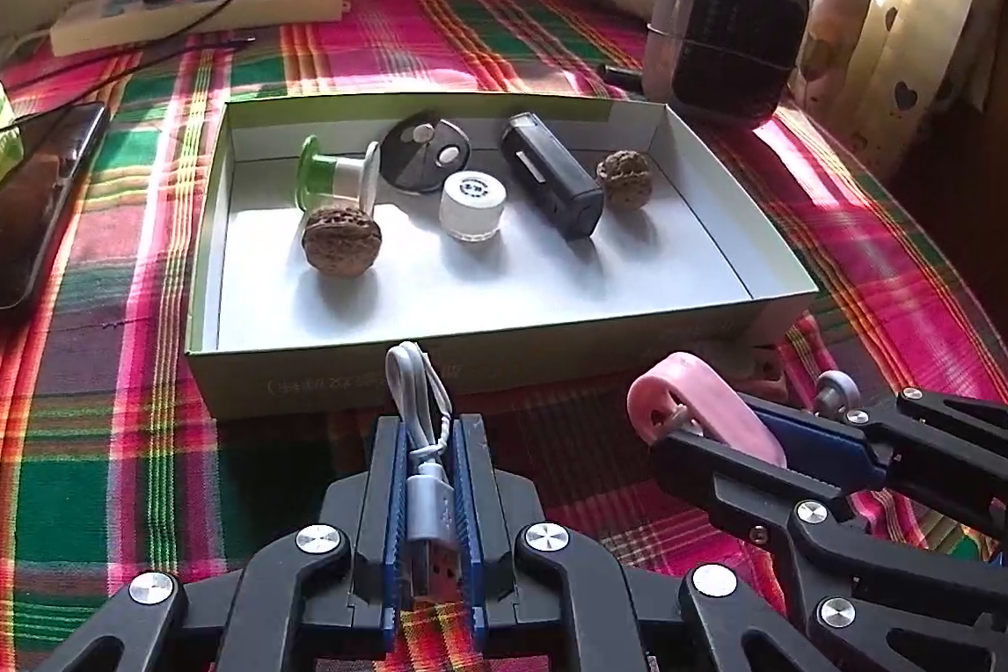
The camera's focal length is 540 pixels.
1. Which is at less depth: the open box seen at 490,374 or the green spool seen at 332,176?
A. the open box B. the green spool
A. the open box
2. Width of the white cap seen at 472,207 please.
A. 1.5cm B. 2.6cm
B. 2.6cm
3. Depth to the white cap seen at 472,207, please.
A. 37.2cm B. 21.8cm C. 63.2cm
B. 21.8cm
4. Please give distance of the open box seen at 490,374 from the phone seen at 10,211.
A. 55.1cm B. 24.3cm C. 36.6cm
B. 24.3cm
